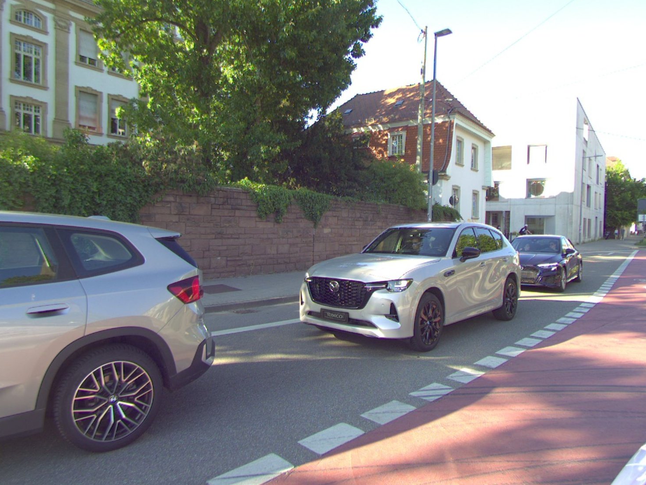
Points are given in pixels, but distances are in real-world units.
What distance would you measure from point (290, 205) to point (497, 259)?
7.54 m

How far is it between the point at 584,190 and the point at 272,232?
43.3 meters

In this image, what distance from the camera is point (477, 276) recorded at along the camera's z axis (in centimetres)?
669

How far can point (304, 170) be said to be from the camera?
19.0m

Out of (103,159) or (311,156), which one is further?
(311,156)

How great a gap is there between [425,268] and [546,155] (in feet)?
144

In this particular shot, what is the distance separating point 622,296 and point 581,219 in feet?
130

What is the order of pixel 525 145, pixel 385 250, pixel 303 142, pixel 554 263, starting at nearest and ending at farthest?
pixel 385 250 → pixel 554 263 → pixel 303 142 → pixel 525 145

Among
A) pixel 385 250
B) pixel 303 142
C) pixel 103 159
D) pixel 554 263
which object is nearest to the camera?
pixel 385 250

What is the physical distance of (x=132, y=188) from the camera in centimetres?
959

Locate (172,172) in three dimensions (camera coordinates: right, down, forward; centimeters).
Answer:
(-366, -164, 1037)

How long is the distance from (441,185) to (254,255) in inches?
650

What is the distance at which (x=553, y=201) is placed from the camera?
4294 centimetres

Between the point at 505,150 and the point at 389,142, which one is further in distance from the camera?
the point at 505,150

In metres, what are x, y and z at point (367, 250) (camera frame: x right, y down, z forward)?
(0.71, 0.12, 6.92)

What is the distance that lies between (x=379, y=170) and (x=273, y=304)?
12506mm

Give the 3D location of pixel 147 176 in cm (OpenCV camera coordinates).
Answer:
(-466, -169, 1132)

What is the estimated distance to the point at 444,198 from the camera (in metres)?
25.9

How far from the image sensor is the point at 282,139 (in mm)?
13958

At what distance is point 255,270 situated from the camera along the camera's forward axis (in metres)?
12.5

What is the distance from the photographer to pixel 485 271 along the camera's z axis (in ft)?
22.6

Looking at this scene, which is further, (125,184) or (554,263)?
(554,263)

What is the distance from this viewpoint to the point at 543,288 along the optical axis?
11.4 meters
